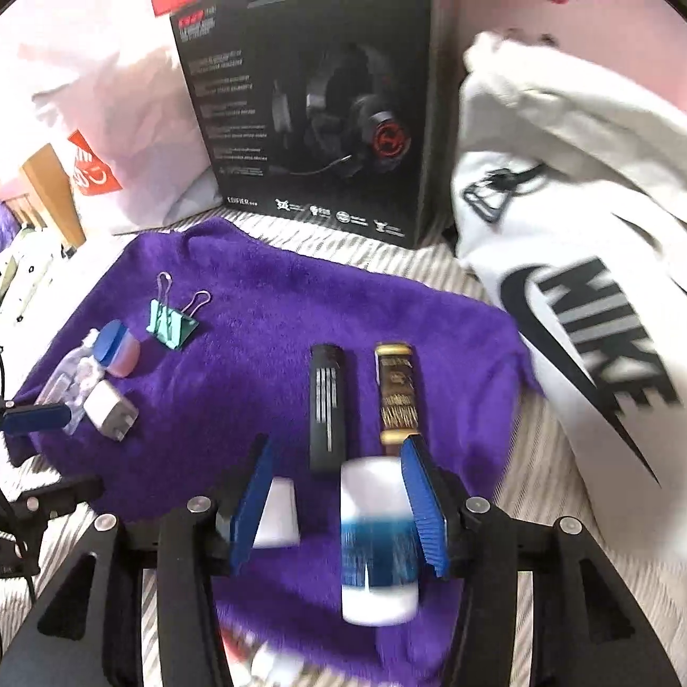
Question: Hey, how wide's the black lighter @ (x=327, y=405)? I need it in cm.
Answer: 2.0 centimeters.

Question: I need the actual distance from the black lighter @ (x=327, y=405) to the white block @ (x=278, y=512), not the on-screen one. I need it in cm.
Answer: 6.6 centimeters.

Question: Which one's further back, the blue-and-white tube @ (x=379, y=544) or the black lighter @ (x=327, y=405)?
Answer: The black lighter.

